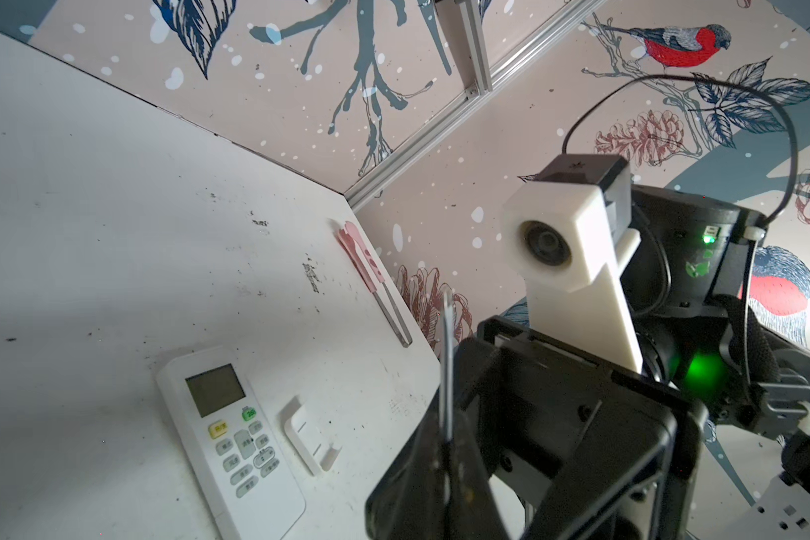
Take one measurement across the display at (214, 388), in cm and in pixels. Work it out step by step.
Physical span ≈ 2.6 cm
Opposite edges: (207, 371), (223, 407)
Apparent span = √((223 − 207)² + (407 − 371)²) = 39 px
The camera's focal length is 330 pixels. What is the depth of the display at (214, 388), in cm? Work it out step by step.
Distance from the camera = focal length × physical span ÷ apparent span = 330 × 2.6 ÷ 39 = 22.0 cm
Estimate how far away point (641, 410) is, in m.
0.118
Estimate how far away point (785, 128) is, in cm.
63.1
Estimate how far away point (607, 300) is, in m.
0.129
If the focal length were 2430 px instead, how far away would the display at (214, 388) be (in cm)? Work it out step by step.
Distance from the camera = focal length × physical span ÷ apparent span = 2430 × 2.6 ÷ 39 = 162.0 cm
